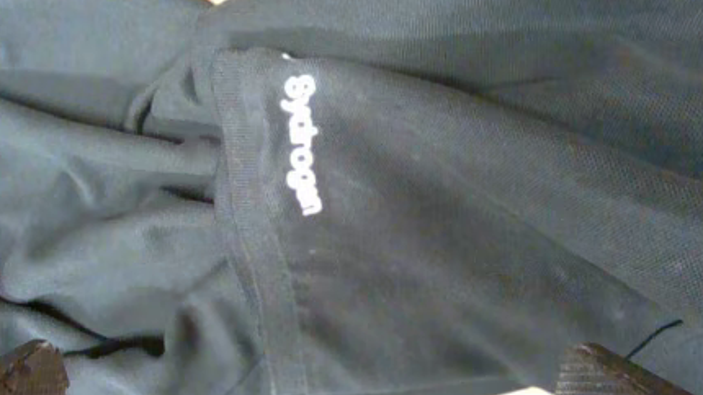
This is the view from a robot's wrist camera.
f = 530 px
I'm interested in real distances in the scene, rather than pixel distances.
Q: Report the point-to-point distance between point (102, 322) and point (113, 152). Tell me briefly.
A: Around 0.089 m.
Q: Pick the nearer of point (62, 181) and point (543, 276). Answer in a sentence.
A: Point (543, 276) is closer.
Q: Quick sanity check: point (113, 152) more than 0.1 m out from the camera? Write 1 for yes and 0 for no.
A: 1
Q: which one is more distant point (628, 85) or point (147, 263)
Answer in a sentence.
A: Point (147, 263) is more distant.
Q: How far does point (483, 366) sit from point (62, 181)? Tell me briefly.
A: Straight line: 0.217 m.
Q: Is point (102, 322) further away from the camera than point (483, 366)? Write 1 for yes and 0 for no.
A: 1
